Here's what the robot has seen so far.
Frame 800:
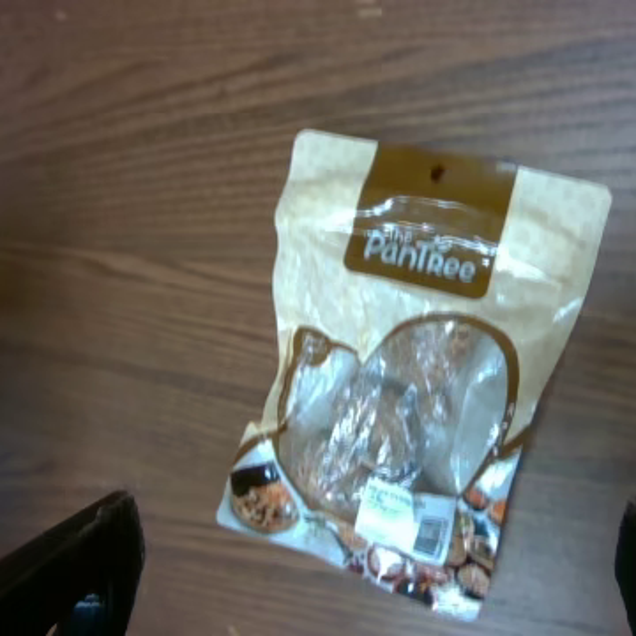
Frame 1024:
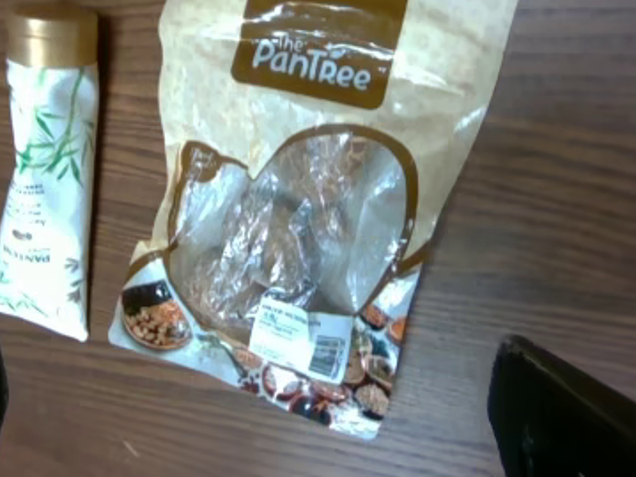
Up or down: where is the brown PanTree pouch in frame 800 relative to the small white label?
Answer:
up
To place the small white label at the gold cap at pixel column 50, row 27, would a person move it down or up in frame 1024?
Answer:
up
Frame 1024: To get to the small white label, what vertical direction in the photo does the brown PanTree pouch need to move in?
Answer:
down
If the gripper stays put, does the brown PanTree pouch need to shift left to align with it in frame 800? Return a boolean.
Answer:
true
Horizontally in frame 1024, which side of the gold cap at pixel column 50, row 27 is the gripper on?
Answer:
right
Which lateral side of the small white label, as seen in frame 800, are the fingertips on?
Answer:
left
